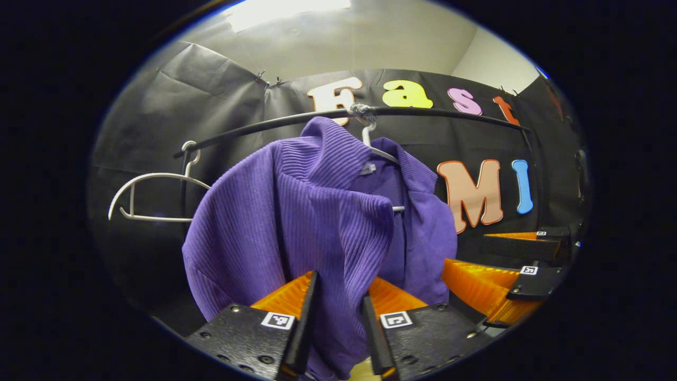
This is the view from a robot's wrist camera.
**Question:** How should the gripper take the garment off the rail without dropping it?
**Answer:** Lift it by its hanger's hook

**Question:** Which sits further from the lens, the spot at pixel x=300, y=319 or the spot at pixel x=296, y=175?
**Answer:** spot at pixel x=296, y=175

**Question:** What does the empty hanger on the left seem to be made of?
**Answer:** It looks like it is made of white plastic.

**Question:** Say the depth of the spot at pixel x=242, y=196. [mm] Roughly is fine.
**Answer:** 110

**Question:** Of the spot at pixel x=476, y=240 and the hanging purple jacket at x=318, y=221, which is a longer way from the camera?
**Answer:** spot at pixel x=476, y=240

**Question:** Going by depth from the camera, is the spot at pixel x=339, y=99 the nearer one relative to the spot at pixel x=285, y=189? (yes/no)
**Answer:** no

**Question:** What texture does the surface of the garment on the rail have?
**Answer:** Ribbed, with raised lines

